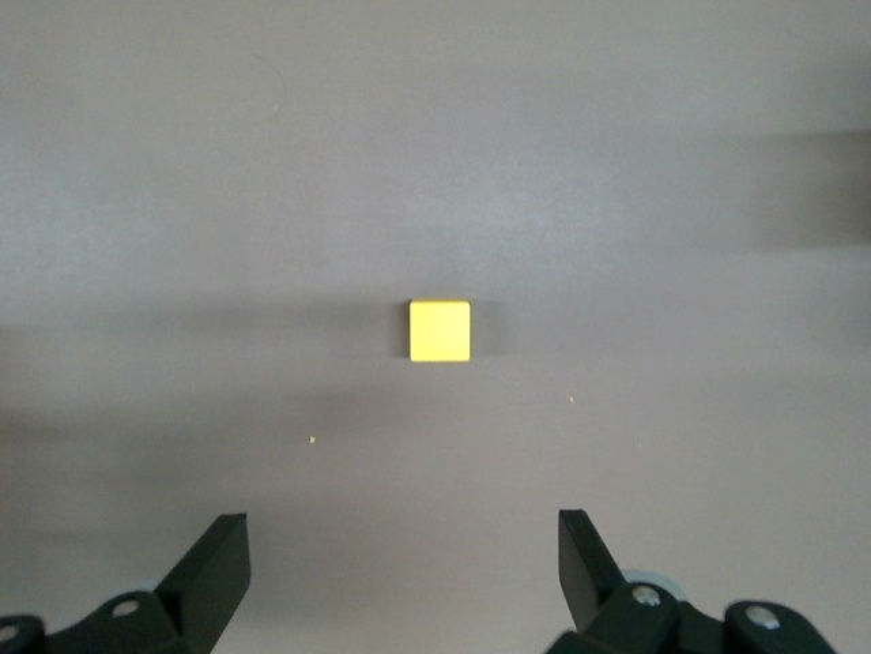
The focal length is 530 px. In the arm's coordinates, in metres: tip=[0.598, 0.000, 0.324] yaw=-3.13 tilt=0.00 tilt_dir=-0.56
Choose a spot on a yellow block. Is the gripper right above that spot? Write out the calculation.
Yellow block: pixel (440, 337)
Where the gripper would land: (422, 362)
Offset right in the image ≈ 0.015 m
Offset up in the image ≈ 0.022 m
Image right, in the arm's axes = (cos(yaw), sin(yaw)) = (cos(-3.13), sin(-3.13)) = (-1.000, -0.012)
Image up, in the arm's axes = (-sin(yaw), cos(yaw)) = (0.012, -1.000)
Move = offset right · image right + offset up · image up = 0.015 · (-1.000, -0.012) + 0.022 · (0.012, -1.000) = (-0.015, -0.022) m
Target = tip + move = (0.598, 0.000) + (-0.015, -0.022) = (0.583, -0.022) m
Length of the move = √((-0.015)² + (-0.022)²) = 0.027 m
Lined up (within 0.02 m)? 0.027 ≥ 0.02, so no
